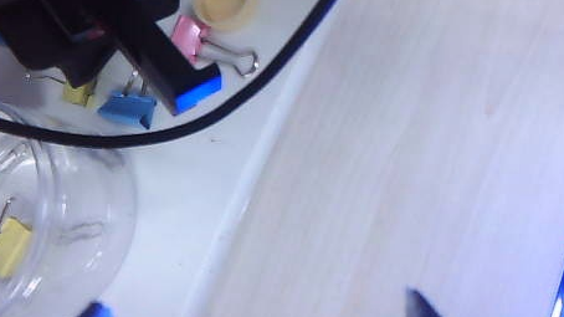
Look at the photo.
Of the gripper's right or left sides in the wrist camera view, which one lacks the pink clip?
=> Right.
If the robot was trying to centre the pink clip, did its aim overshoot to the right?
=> Yes.
